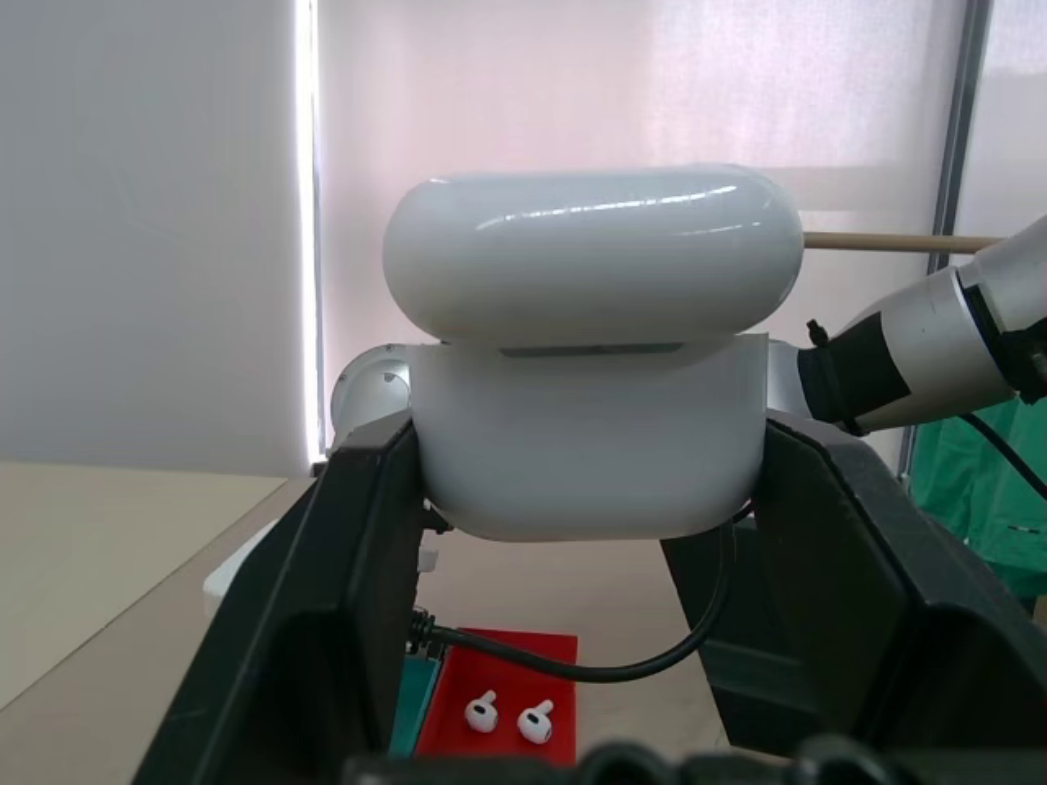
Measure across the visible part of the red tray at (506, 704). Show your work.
Physical size: about 7.4 cm
Endpoints: (432, 700), (574, 709)
Size in pixels = sqrt((574 - 432)^2 + (709 - 700)^2) = 142 px
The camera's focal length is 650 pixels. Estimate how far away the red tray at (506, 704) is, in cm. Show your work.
Distance from the camera = focal length * physical size / size in pixels = 650 * 7.4 / 142 = 33.9 cm
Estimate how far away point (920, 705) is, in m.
0.065
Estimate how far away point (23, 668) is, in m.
0.379
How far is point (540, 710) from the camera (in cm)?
33.2
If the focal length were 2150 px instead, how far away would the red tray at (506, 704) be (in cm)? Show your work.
Distance from the camera = focal length * physical size / size in pixels = 2150 * 7.4 / 142 = 112.0 cm
